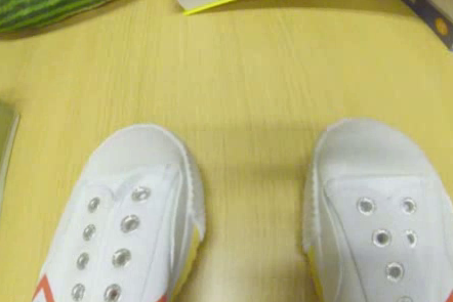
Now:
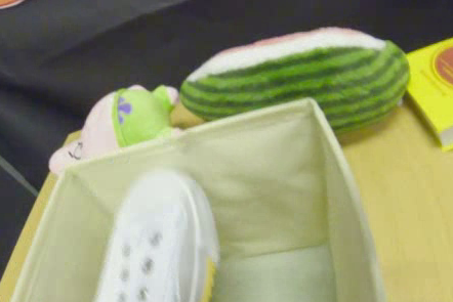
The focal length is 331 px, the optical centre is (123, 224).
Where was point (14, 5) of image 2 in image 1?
out of view
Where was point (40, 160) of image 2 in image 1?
out of view
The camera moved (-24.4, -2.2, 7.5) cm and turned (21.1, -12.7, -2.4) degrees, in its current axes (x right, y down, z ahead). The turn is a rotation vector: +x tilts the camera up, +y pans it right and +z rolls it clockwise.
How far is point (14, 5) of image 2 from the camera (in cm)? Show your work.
Match in image 1: out of view, so can't triangulate
Depth ≈ 49.0 cm
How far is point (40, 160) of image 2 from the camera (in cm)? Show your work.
Match in image 1: out of view, so can't triangulate
Depth ≈ 90.5 cm
